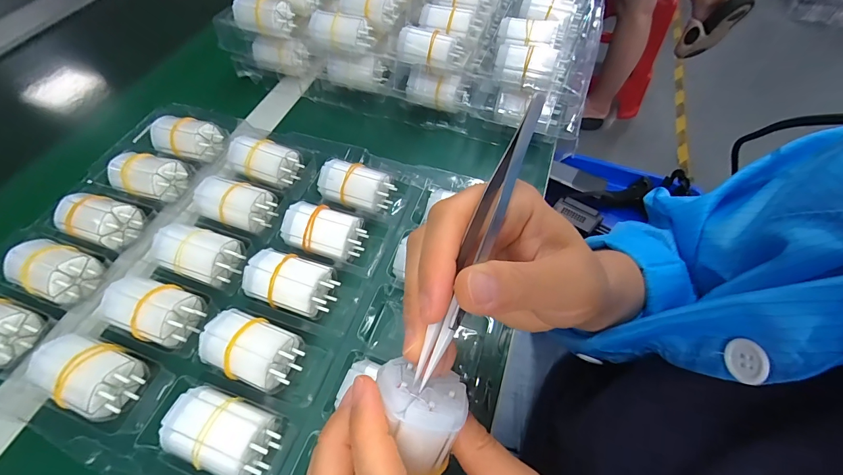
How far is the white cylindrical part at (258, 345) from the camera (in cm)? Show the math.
Opposite edges: (202, 331), (301, 370)
Real size ≈ 7.3 cm
Apparent size = √((301 - 202)² + (370 - 331)²) = 106 px
Focal length ≈ 380 px
Distance = focal length × real size / apparent size = 380 × 7.3 / 106 = 26.2 cm
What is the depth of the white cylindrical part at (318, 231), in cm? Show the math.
Opposite edges: (282, 222), (364, 249)
Real size ≈ 7.1 cm
Apparent size = √((364 - 282)² + (249 - 222)²) = 86 px
Distance = focal length × real size / apparent size = 380 × 7.1 / 86 = 31.4 cm
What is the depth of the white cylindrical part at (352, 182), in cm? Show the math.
Opposite edges: (318, 177), (391, 203)
Real size ≈ 6.9 cm
Apparent size = √((391 - 318)² + (203 - 177)²) = 77 px
Distance = focal length × real size / apparent size = 380 × 6.9 / 77 = 34.1 cm
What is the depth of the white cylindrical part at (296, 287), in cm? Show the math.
Opposite edges: (243, 271), (336, 299)
Real size ≈ 7.4 cm
Apparent size = √((336 - 243)² + (299 - 271)²) = 97 px
Distance = focal length × real size / apparent size = 380 × 7.4 / 97 = 29.0 cm
